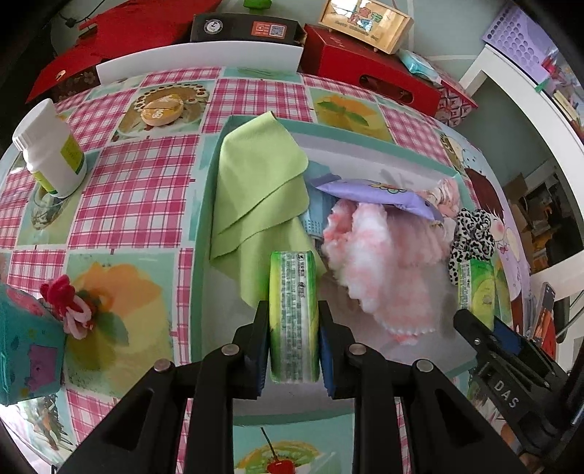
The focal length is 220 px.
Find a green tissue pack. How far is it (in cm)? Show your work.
Position in the image: (293, 314)
Edges: (269, 317), (318, 316)
Size in pixels = √((318 − 269)² + (317 − 316)²) = 49 px
Actual size ≈ 2.2 cm
Depth = focal length × actual size / size in pixels = 220 × 2.2 / 49 = 9.9 cm
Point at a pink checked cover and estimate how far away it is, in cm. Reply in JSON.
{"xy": [124, 204], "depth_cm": 15.1}
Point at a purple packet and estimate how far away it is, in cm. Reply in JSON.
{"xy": [380, 193], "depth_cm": 13.5}
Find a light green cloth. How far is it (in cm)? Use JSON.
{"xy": [257, 186], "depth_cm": 14.7}
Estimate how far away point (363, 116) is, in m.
0.260
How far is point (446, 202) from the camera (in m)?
0.195
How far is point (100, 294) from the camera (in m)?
0.123
